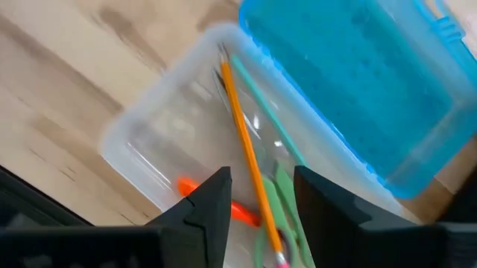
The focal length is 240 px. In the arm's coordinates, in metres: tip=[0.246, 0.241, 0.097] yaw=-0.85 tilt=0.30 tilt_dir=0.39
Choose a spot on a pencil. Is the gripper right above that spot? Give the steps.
Pencil: at (265, 211)
Spot straight below the gripper: (245, 149)
Error right in the image: about 0.017 m
Error up in the image: about -0.052 m
Image right, in the arm's axes = (cos(yaw), sin(yaw)) = (cos(-0.85), sin(-0.85)) = (0.660, -0.751)
Image up, in the arm's axes = (-sin(yaw), cos(yaw)) = (0.751, 0.660)
Move = error right * image right + error up * image up = 0.017 * (0.660, -0.751) + (-0.052) * (0.751, 0.660) = (-0.028, -0.047) m
New position = tip + move = (0.246, 0.241) + (-0.028, -0.047) = (0.218, 0.194) m
Distance to move = sqrt((-0.028)^2 + (-0.047)^2) = 0.055 m
Lined up (within 0.02 m)? 0.055 >= 0.02, so no
